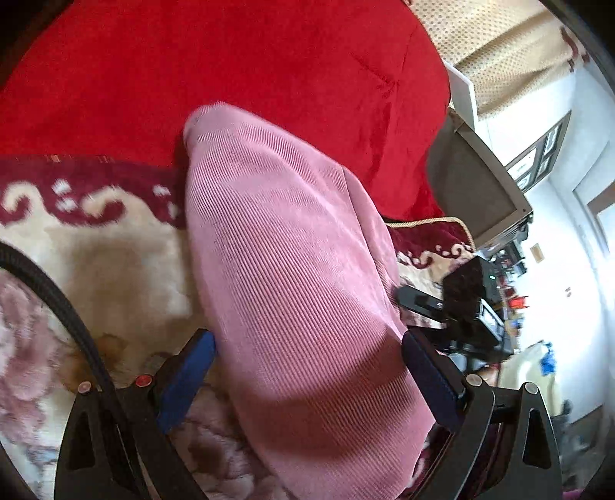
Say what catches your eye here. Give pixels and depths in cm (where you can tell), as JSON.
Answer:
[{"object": "black cable", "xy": [58, 292]}, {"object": "red blanket", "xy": [231, 58]}, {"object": "pink ribbed garment", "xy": [285, 269], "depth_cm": 11.0}, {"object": "grey headboard-like panel", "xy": [473, 185], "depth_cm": 69.2}]

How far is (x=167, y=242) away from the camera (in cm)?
13.8

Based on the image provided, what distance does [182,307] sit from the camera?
0.422 feet

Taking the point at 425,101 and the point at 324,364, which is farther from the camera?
the point at 425,101

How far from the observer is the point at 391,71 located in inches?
12.94

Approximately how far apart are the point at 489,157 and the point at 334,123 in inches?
28.92

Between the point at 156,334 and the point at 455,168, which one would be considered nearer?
the point at 156,334

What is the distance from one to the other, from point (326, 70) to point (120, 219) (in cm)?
34.6

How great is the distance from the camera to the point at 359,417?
0.087m

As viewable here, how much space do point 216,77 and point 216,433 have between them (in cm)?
34.8

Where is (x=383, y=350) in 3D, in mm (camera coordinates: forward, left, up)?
(103, -36, -40)

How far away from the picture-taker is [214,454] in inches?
3.73

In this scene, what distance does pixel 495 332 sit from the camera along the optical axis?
0.156m

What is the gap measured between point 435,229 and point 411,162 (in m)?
0.178

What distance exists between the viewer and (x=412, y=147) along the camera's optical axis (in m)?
0.486

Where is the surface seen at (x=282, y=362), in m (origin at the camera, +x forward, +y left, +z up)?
(0.097, 0.011, -0.042)

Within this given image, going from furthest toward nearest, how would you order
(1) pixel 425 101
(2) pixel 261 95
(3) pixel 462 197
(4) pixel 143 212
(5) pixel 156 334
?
(3) pixel 462 197, (1) pixel 425 101, (2) pixel 261 95, (4) pixel 143 212, (5) pixel 156 334

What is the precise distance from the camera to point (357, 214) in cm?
20.2
